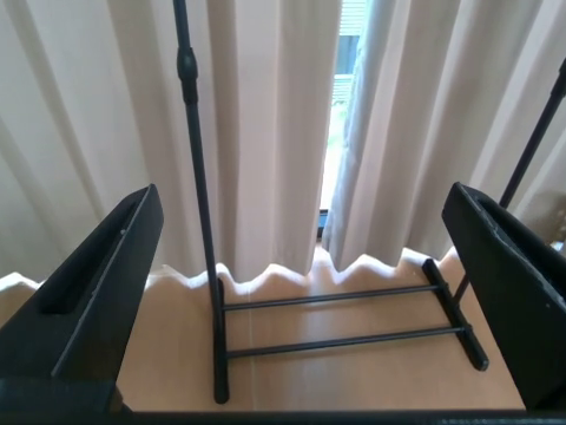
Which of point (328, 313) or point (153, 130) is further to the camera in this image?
point (328, 313)

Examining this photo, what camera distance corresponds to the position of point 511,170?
1188 mm

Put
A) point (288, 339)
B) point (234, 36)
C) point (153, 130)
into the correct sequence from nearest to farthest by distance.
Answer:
point (234, 36) → point (153, 130) → point (288, 339)

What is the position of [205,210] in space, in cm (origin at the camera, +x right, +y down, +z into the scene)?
(-17.2, -0.4, 86.1)

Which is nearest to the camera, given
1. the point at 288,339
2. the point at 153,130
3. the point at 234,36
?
the point at 234,36

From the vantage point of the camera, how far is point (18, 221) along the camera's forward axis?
1137mm

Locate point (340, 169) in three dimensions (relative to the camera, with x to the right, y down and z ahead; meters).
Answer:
(0.162, -0.123, 1.105)

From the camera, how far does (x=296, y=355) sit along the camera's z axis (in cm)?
114.5

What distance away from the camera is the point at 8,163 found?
1.003m

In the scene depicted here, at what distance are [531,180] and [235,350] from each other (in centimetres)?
103.5

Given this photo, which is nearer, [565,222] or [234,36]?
[234,36]

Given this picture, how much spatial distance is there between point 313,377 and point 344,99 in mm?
768

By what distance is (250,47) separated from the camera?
840 millimetres

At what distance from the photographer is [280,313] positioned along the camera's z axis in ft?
4.109

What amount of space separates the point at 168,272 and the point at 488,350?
106.2 cm

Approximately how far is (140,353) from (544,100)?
134.2 centimetres

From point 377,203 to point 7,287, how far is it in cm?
131.1

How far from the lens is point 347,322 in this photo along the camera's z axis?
48.42 inches

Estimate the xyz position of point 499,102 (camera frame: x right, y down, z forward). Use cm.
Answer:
(54.9, -28.0, 98.4)

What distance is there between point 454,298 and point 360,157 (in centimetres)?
57.6

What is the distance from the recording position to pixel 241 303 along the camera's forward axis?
1.269m

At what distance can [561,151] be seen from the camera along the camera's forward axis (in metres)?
1.140

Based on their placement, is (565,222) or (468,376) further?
(565,222)
